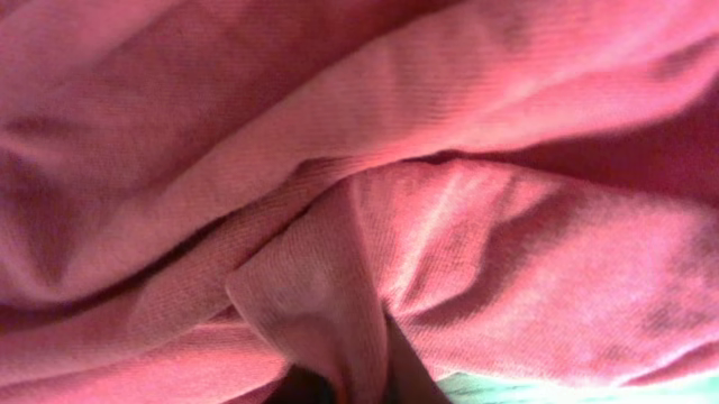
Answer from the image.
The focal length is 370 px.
If I'm looking through this camera, how far away is pixel <76, 45>?
=> Around 77 millimeters.
If I'm looking through this camera, how far away is pixel <201, 218>?
=> Around 85 millimeters.
If I'm looking through this camera, how far away is pixel <686, 384>?
=> Around 104 millimeters.
If I'm looking through this camera, how far away is pixel <502, 167>?
=> Around 87 millimeters.
If I'm looking through this camera, how far away is pixel <229, 317>?
=> Around 97 millimeters.
If I'm looking through this camera, how far away is pixel <209, 20>?
=> Around 78 millimeters.
